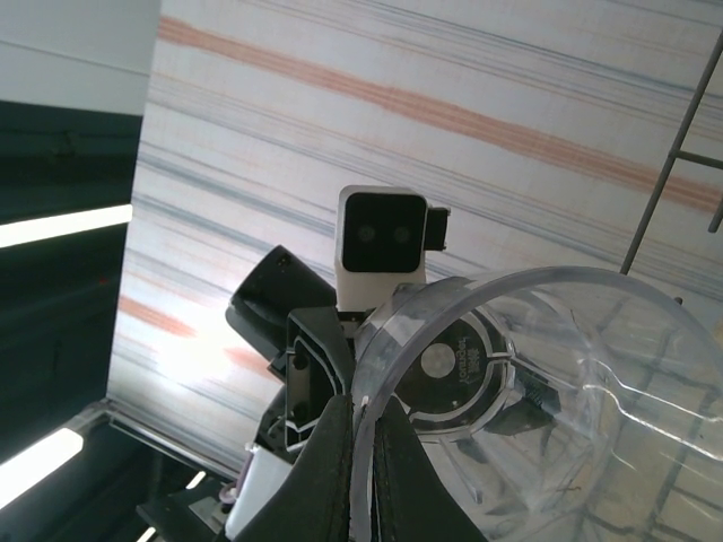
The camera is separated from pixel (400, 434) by 7.6 centimeters.
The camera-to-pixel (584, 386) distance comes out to 15.4 centimeters.
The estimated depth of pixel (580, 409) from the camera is 15.5 centimeters.
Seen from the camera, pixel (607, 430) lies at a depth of 14.8 centimeters.
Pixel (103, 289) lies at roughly 252.2 centimeters from the camera.
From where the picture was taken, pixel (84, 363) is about 248.6 centimeters away.
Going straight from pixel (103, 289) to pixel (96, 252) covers 21.5 centimeters.
